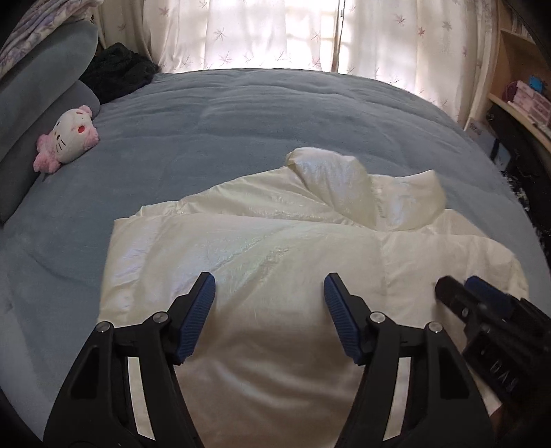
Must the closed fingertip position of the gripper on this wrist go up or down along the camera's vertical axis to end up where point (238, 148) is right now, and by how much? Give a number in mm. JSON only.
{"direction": "up", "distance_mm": 174}

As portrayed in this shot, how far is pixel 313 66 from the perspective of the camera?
1007 mm

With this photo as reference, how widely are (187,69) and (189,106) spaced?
2.844ft

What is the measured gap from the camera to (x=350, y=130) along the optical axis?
0.45 m

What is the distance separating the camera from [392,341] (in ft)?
0.20

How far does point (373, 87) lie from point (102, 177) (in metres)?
1.07

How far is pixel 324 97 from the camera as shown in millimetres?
590

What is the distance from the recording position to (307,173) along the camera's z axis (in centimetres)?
26.1

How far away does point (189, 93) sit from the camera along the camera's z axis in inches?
23.98

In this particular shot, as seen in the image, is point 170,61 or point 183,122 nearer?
point 183,122

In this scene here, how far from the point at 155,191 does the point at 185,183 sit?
2.14 inches

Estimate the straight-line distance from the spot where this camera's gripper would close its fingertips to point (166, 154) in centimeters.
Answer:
36.7

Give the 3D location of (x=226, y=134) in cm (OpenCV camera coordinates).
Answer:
(-9.5, -18.7, 42.2)

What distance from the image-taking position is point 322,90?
640mm

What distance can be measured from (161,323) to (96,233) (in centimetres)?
29.8

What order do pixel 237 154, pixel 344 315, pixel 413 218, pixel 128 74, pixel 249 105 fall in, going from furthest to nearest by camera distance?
pixel 128 74, pixel 249 105, pixel 237 154, pixel 413 218, pixel 344 315

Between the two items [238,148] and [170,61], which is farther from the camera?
[170,61]

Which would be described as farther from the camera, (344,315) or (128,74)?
(128,74)

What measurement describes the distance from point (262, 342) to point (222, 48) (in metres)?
1.42

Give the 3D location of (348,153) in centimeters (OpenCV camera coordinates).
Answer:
(15.2, -13.5, 38.8)

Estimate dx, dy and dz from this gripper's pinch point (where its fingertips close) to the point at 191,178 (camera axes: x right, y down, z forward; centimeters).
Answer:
(-13.1, -10.7, 20.2)

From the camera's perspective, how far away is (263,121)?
0.46m

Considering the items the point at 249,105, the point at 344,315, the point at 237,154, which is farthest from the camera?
the point at 249,105

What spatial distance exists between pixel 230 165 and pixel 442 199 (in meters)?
0.36

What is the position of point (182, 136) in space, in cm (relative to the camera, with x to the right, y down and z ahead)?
(-20.0, -19.3, 42.5)

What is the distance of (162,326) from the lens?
0.07 m

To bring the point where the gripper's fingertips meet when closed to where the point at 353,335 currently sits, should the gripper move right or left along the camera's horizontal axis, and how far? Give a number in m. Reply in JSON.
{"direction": "right", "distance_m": 0.033}
